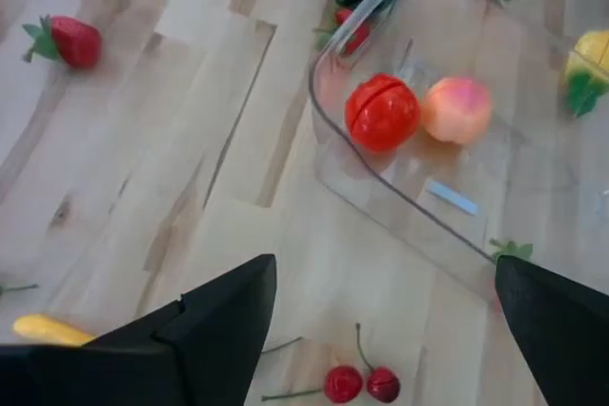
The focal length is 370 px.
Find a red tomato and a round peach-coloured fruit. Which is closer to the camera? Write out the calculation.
Red tomato: pixel (382, 106), depth ≈ 24.4 cm
Round peach-coloured fruit: pixel (458, 99), depth ≈ 27.0 cm
Depths: 24.4 < 27.0
Answer: red tomato
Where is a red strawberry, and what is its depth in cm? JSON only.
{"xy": [67, 38], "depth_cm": 24.6}
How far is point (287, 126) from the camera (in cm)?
28.7
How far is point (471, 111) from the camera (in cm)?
27.0
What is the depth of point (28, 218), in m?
0.235
